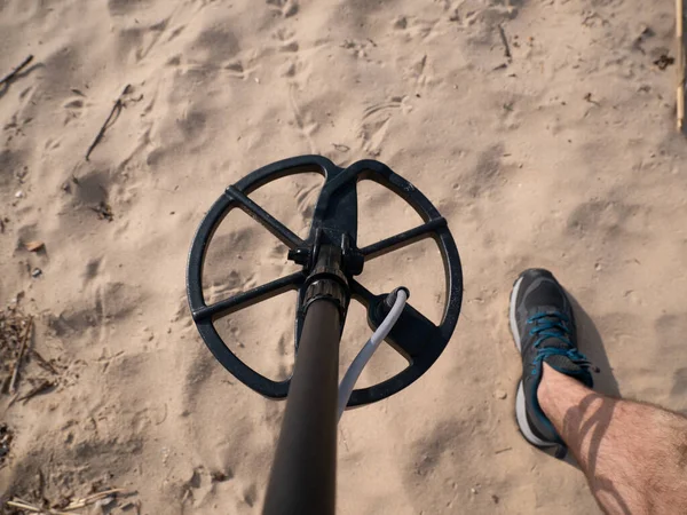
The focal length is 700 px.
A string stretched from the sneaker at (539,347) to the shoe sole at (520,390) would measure 3.2 in.
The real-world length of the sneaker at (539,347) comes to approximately 12.1 in.
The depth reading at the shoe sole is 46.1 in.
